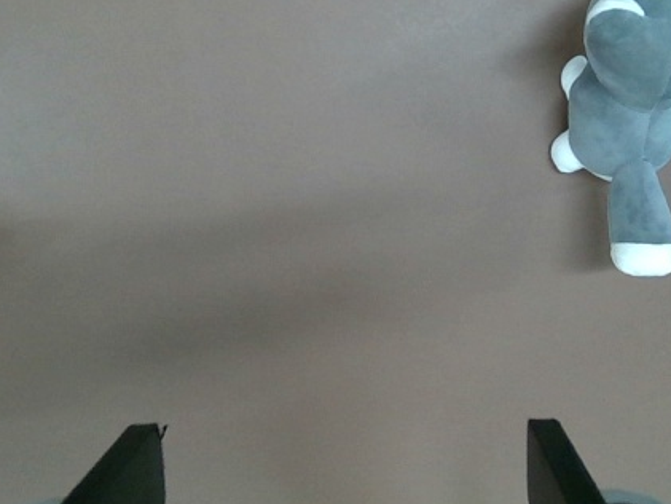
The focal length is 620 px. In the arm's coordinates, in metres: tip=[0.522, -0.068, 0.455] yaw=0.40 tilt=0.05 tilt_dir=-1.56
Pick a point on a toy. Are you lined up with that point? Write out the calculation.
Toy: pixel (667, 19)
Going straight down, the gripper lands at: (379, 192)
Gap right in the picture ≈ 0.212 m
Gap up in the picture ≈ 0.144 m
Picture right, in the arm's axes = (cos(yaw), sin(yaw)) = (cos(0.40), sin(0.40)) = (0.921, 0.389)
Picture up, in the arm's axes = (-sin(yaw), cos(yaw)) = (-0.389, 0.921)
Move = gap right × picture right + gap up × picture up = 0.212 × (0.921, 0.389) + 0.144 × (-0.389, 0.921) = (0.139, 0.215) m
Target = tip + move = (0.522, -0.068) + (0.139, 0.215) = (0.661, 0.147) m
Length of the move = √(0.139² + 0.215²) = 0.256 m
Lined up (within 0.02 m)? 0.256 ≥ 0.02, so no
